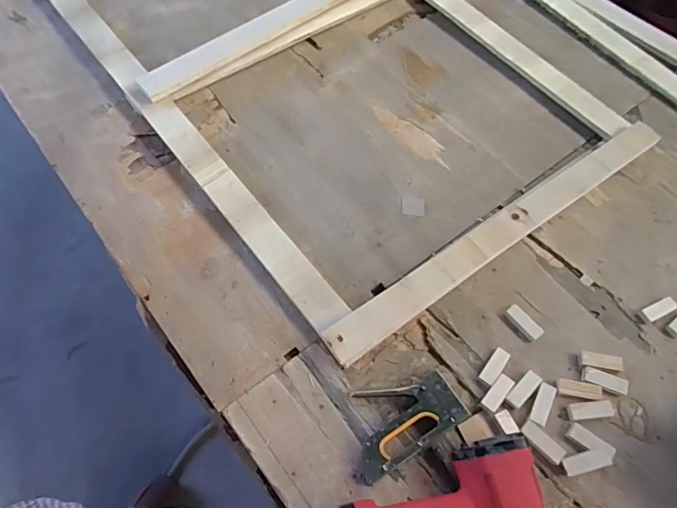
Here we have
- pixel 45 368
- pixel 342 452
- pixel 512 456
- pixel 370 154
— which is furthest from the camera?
pixel 45 368

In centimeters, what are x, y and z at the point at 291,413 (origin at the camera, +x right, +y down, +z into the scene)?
(-6.9, 23.5, 65.9)

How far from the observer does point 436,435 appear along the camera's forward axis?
0.642 meters

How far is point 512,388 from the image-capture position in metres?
0.696

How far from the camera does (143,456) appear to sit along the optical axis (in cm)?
118.4

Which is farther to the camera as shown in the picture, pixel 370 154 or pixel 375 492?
pixel 370 154

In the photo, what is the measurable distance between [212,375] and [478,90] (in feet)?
2.559

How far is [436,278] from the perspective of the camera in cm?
73.3

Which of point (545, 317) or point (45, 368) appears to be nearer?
point (545, 317)

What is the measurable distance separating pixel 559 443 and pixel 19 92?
1142 mm

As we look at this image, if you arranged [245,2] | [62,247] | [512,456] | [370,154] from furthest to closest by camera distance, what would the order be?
[62,247], [245,2], [370,154], [512,456]

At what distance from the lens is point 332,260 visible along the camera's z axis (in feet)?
2.596

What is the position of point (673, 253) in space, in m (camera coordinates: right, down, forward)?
(0.581, 0.003, 0.832)

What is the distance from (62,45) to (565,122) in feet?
3.433

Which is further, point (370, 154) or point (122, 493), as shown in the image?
point (122, 493)

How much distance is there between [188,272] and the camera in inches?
29.87

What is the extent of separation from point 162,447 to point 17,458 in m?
0.384

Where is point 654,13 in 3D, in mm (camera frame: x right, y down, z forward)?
(1160, -875, 1818)

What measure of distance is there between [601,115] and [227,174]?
732 millimetres

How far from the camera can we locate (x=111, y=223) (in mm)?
789

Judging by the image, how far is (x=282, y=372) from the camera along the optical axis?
2.259 feet

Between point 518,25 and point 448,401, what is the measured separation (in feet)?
3.011

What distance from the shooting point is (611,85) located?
3.381ft
